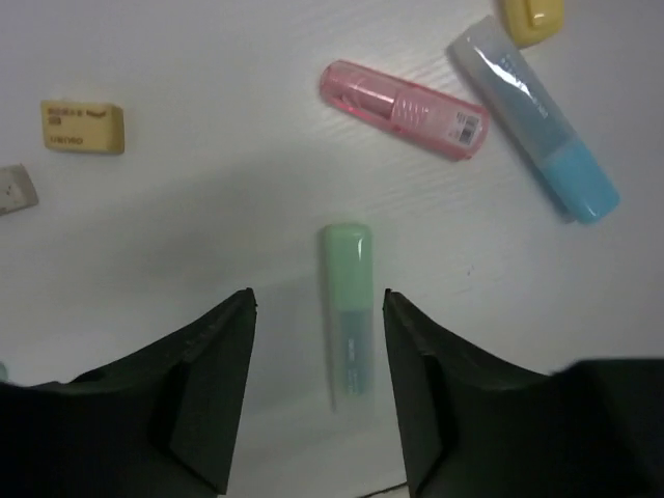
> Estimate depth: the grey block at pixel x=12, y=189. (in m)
0.197 meters.
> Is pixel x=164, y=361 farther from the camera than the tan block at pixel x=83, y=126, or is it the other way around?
The tan block at pixel x=83, y=126.
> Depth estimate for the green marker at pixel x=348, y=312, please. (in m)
0.216 meters.
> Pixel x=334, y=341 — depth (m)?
0.228 meters.
